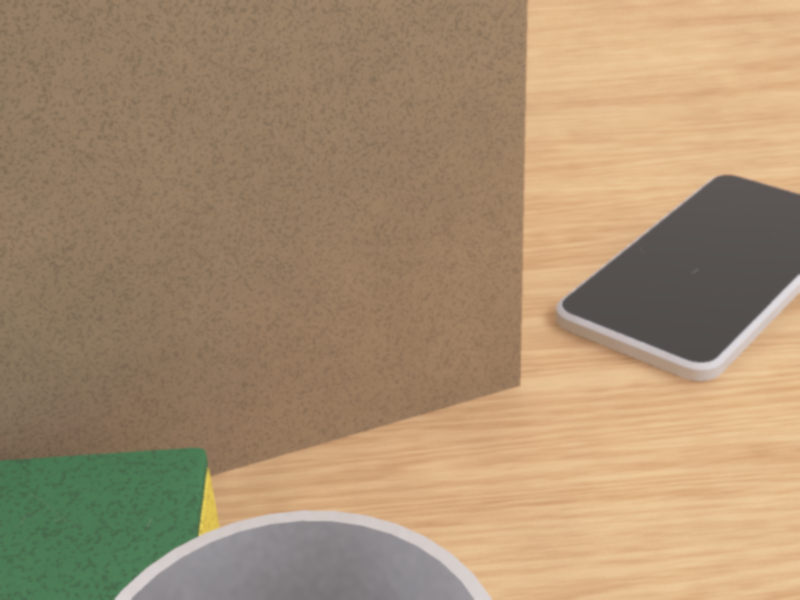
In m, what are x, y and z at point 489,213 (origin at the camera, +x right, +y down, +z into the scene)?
(0.029, -0.028, 0.373)

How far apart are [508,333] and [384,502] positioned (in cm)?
7.6

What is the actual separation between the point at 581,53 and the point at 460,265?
33.9 centimetres

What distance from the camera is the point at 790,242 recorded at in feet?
1.566

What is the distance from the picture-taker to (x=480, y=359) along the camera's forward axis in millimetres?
405

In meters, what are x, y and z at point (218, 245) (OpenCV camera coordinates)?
(-0.054, -0.016, 0.341)

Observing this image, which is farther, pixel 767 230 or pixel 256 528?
pixel 767 230

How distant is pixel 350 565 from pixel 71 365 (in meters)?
0.136

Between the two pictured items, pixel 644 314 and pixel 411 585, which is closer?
pixel 411 585

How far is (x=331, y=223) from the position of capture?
0.352 m

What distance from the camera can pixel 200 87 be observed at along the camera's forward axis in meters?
0.314

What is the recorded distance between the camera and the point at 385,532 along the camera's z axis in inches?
9.41

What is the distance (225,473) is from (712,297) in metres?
0.199

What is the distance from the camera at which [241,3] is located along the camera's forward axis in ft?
1.006

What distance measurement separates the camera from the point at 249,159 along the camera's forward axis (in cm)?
33.1

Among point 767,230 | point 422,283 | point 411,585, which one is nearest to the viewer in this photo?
point 411,585

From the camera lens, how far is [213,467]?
1.259 ft
